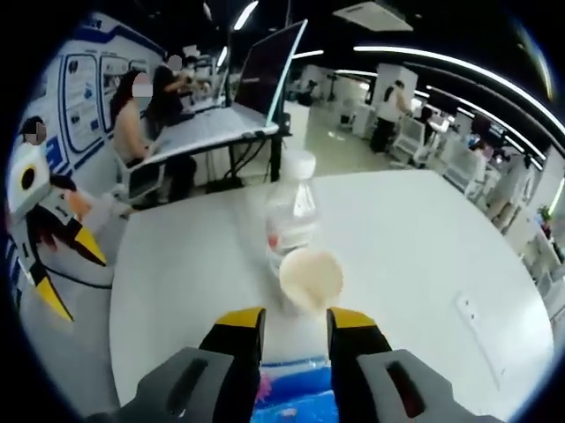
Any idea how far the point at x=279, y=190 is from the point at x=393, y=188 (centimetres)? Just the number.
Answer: 46.3
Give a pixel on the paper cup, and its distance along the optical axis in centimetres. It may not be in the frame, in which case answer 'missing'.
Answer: x=311, y=277, 18.6 centimeters
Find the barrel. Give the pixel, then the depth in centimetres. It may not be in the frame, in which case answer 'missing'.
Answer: missing
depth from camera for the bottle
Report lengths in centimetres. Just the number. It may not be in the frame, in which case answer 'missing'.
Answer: 17.7
